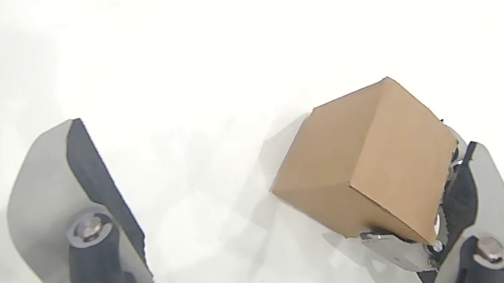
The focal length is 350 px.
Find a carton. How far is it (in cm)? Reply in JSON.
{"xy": [365, 165], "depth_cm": 20.8}
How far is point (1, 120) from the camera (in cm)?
18.1
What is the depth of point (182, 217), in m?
0.221
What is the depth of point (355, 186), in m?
0.201
